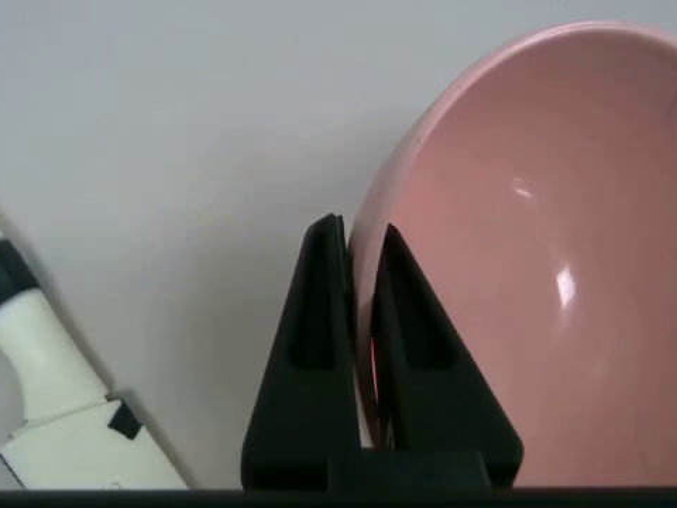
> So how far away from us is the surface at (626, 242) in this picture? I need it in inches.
6.5 inches
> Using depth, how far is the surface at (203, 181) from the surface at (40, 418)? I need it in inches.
5.1 inches
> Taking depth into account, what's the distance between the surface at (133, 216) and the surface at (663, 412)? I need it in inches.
9.0 inches
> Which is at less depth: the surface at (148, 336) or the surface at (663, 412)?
the surface at (663, 412)
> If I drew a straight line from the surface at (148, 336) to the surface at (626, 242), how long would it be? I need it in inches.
7.6 inches
